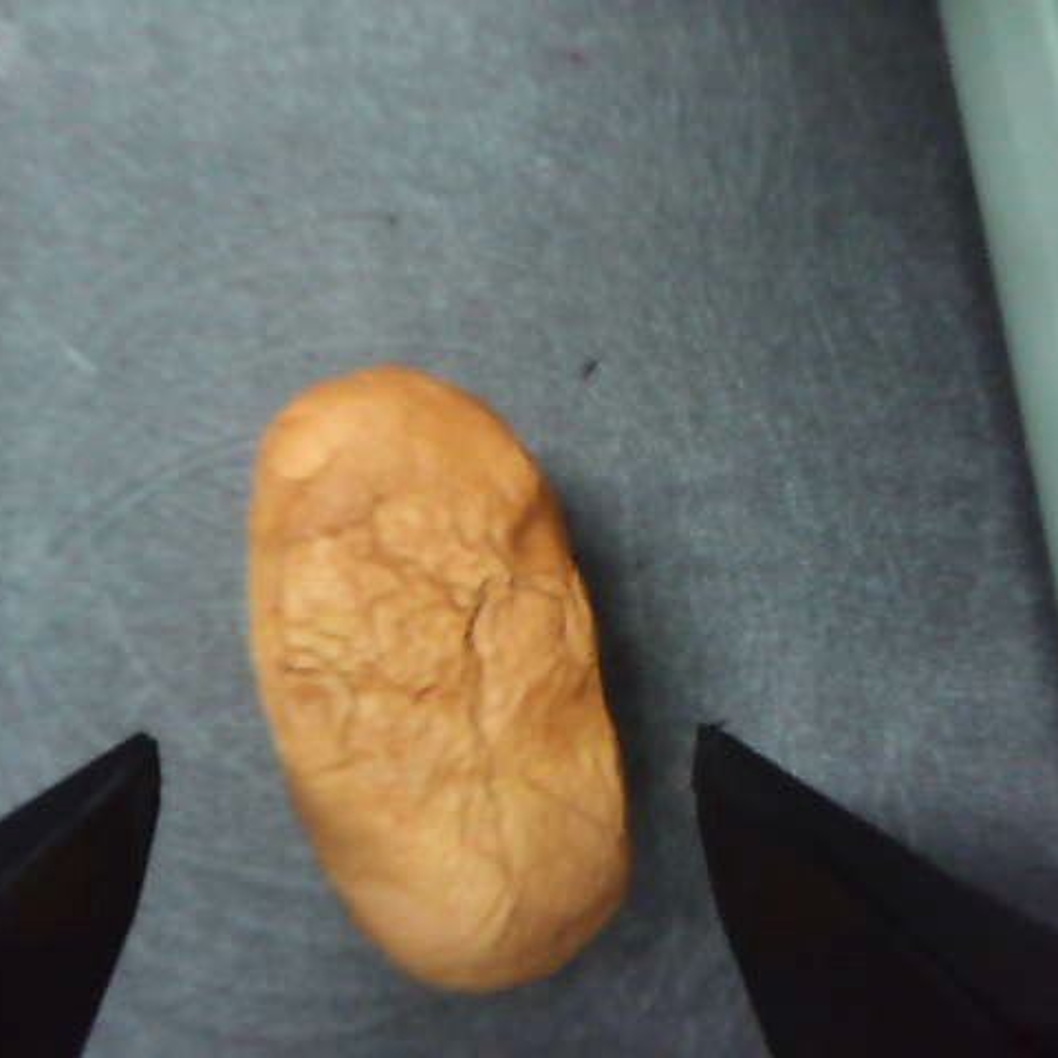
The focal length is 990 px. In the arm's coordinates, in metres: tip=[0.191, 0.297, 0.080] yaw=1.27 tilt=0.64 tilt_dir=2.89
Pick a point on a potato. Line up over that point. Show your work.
Potato: pixel (435, 682)
Going straight down, the gripper lands at: (434, 767)
Error right in the image ≈ 0.001 m
Error up in the image ≈ 0.012 m
Image right, in the arm's axes = (cos(yaw), sin(yaw)) = (cos(1.27), sin(1.27)) = (0.296, 0.955)
Image up, in the arm's axes = (-sin(yaw), cos(yaw)) = (-0.955, 0.296)
Move = error right × image right + error up × image up = 0.001 × (0.296, 0.955) + 0.012 × (-0.955, 0.296) = (-0.011, 0.005) m
New position = tip + move = (0.191, 0.297) + (-0.011, 0.005) = (0.180, 0.302) m
Distance to move = √((-0.011)² + 0.005²) = 0.012 m
Lined up before moving (within 0.02 m)? 0.012 < 0.02, so yes
